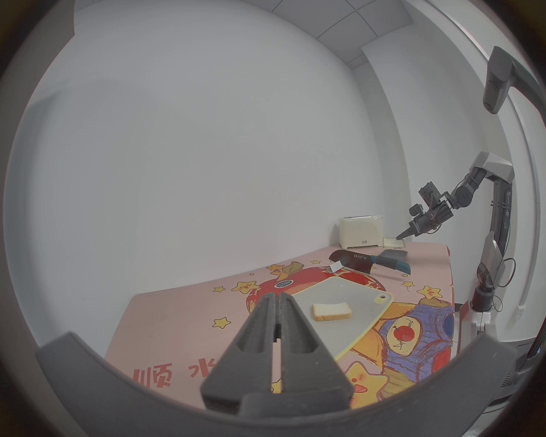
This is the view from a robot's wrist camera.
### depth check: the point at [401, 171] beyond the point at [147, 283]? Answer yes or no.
yes

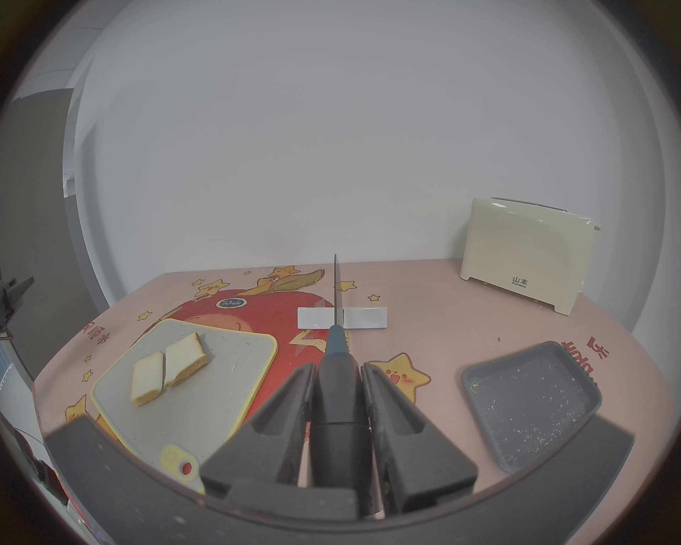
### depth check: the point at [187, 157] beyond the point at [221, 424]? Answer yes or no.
yes

